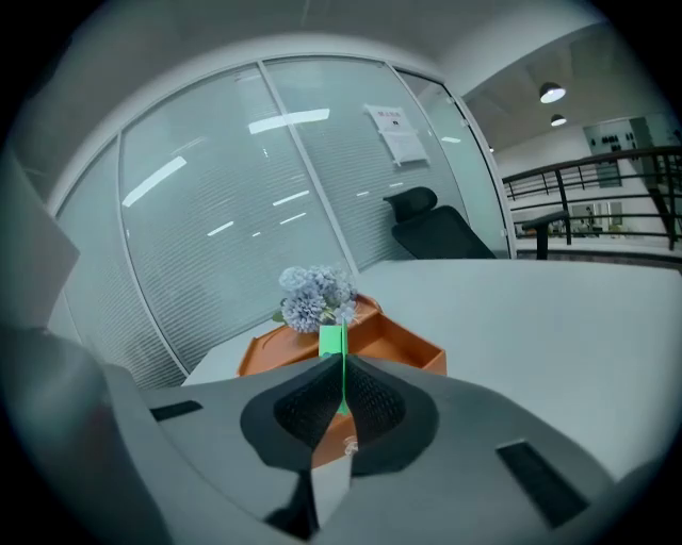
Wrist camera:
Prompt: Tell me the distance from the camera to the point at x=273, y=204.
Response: approx. 0.717 meters

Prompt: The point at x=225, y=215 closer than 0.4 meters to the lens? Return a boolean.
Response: false

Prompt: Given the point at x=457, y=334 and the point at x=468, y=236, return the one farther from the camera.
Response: the point at x=468, y=236

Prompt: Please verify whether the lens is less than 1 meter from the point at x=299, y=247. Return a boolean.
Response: true

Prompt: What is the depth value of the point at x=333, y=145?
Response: approx. 0.772 meters

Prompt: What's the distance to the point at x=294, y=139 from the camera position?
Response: approx. 0.697 meters

